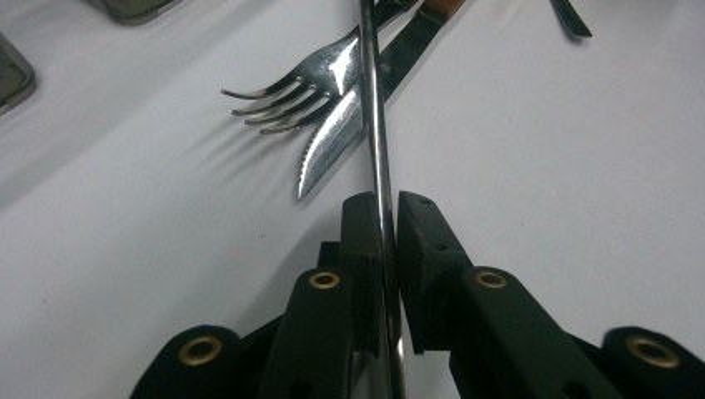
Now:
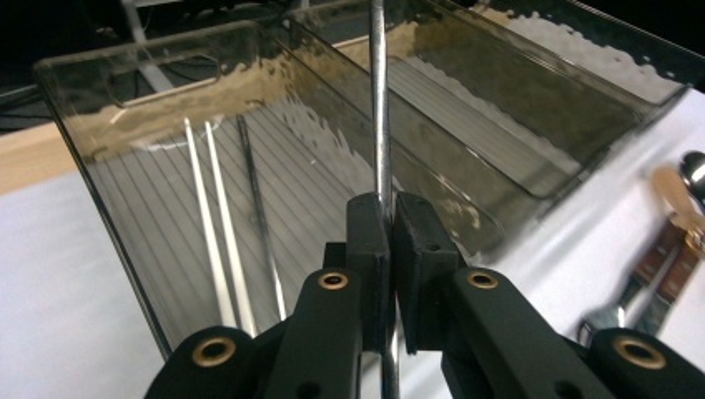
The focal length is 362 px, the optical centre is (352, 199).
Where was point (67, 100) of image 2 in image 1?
out of view
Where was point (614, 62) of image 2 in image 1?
out of view
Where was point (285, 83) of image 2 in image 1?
out of view
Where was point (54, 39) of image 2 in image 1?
out of view
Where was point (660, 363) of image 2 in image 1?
on the gripper
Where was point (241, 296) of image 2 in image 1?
out of view
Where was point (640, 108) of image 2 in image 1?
out of view
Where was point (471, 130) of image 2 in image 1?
out of view
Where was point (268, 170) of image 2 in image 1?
out of view
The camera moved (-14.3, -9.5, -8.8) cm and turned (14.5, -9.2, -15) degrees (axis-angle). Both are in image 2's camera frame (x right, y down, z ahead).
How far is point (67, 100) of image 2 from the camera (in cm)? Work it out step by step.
Same point in image 1: out of view, so can't triangulate
Estimated depth ≈ 24.7 cm
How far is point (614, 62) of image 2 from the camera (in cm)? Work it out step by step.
Same point in image 1: out of view, so can't triangulate
Estimated depth ≈ 41.4 cm
